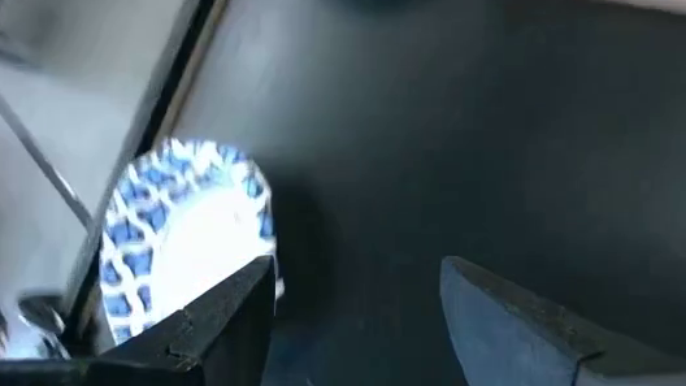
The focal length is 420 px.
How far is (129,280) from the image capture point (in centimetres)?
33.8

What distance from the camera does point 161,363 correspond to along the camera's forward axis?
0.055 metres

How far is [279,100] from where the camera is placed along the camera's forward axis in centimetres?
31.2

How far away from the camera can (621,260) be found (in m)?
0.196

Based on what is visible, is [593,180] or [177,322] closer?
[177,322]

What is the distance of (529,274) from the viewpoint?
0.214 m

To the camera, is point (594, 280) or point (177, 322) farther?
point (594, 280)

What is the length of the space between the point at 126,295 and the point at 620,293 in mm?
338

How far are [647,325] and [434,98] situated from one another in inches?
6.00

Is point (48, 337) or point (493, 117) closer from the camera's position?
point (493, 117)

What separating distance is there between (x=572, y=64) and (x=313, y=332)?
0.212m

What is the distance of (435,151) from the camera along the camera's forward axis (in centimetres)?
24.7

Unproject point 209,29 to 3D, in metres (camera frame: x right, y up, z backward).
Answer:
(-0.117, 0.143, -0.363)

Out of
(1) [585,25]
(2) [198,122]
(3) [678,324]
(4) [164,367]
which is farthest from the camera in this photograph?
(2) [198,122]

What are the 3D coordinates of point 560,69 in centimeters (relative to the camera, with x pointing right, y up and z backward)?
(11.0, 6.3, -22.0)

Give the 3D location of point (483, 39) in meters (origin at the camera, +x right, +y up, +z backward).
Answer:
(0.079, 0.086, -0.242)

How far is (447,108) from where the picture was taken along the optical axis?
0.809 feet

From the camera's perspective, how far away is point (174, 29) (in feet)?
1.204

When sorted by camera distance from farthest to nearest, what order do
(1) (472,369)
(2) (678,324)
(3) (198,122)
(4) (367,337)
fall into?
1. (3) (198,122)
2. (4) (367,337)
3. (2) (678,324)
4. (1) (472,369)

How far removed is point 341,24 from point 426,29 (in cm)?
6.5

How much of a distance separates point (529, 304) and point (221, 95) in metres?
0.317

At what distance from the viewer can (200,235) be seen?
1.085 ft
